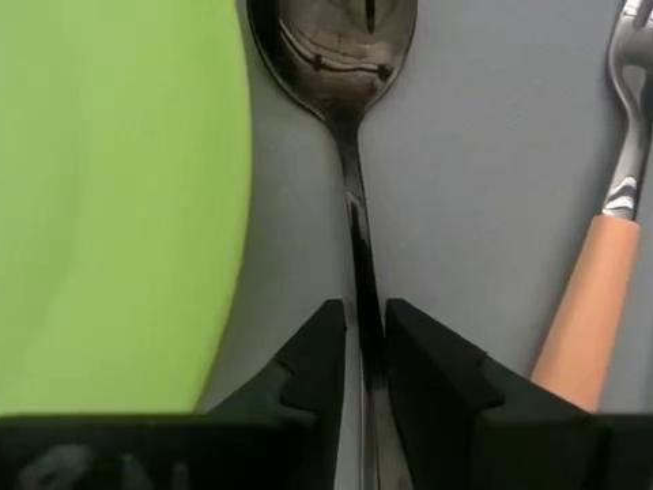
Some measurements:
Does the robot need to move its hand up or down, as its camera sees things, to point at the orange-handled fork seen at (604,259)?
up
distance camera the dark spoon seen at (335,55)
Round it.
4in
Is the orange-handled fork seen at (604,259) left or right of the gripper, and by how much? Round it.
2in to the right
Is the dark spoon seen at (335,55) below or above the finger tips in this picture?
above
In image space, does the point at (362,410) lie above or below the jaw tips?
below
